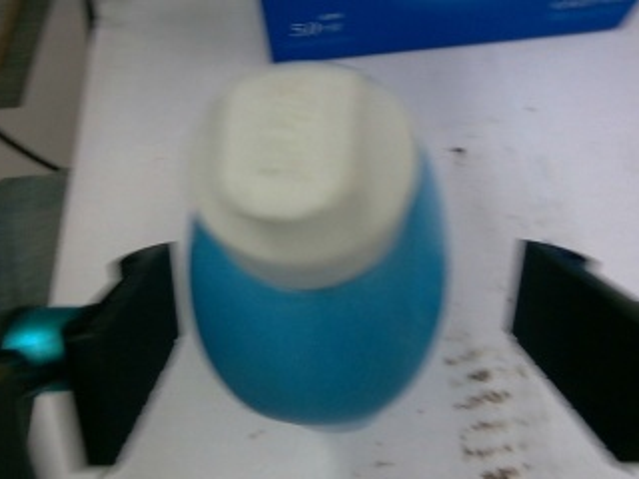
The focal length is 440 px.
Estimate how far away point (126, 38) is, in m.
0.339
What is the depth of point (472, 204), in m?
0.256
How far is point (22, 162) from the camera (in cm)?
108.6
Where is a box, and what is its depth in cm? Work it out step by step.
Location: (318, 28)
Opposite edges: (268, 30), (592, 30)
Apparent span = 592 - 268 = 324 px
Real span ≈ 22.0 cm
Depth = focal length × real span / apparent span = 440 × 22.0 / 324 = 29.9 cm
